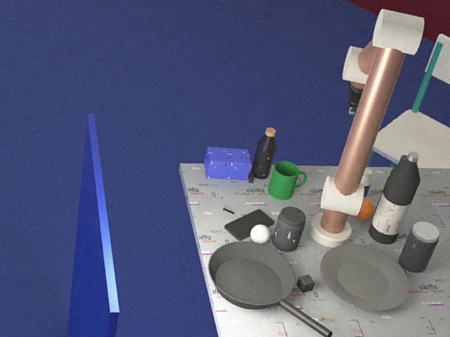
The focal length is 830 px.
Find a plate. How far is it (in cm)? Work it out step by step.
Location: (364, 276)
Opposite edges: (323, 256), (406, 298)
Apparent size = sqrt((406 - 323)**2 + (298 - 256)**2) = 93 px
True size ~ 25.8 cm
Distance = focal length * true size / apparent size = 830 * 25.8 / 93 = 230.3 cm
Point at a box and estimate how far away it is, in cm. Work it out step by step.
Location: (227, 163)
Opposite edges: (204, 162), (250, 165)
Apparent size = sqrt((250 - 204)**2 + (165 - 162)**2) = 46 px
True size ~ 14.6 cm
Distance = focal length * true size / apparent size = 830 * 14.6 / 46 = 263.4 cm
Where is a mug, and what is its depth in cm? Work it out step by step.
Location: (285, 180)
Opposite edges: (282, 199), (292, 164)
Apparent size = sqrt((292 - 282)**2 + (199 - 164)**2) = 36 px
True size ~ 11.7 cm
Distance = focal length * true size / apparent size = 830 * 11.7 / 36 = 269.8 cm
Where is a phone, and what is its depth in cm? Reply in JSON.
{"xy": [247, 224], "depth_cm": 245.9}
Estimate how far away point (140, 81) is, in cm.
442.6
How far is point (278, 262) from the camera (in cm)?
232.5
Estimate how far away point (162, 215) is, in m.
3.61
